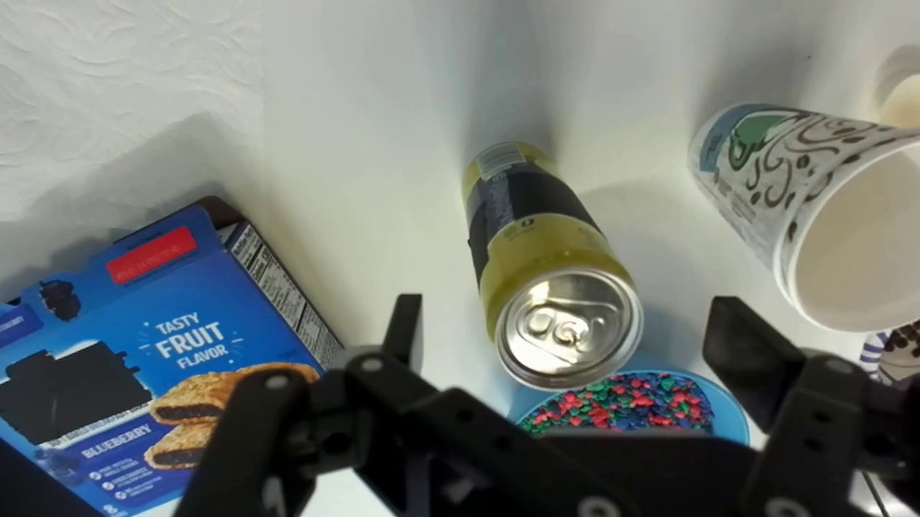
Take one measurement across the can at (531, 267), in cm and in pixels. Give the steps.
Actual span ~ 5.1 cm
Endpoints: (479, 287), (606, 241)
Apparent span = sqrt((606 - 479)**2 + (287 - 241)**2) = 135 px
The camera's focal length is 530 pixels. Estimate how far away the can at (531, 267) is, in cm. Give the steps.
Depth = focal length * actual span / apparent span = 530 * 5.1 / 135 = 20.0 cm
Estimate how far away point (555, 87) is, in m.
0.289
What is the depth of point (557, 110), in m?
0.295
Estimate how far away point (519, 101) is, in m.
0.291
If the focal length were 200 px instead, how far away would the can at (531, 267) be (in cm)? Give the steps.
Depth = focal length * actual span / apparent span = 200 * 5.1 / 135 = 7.6 cm
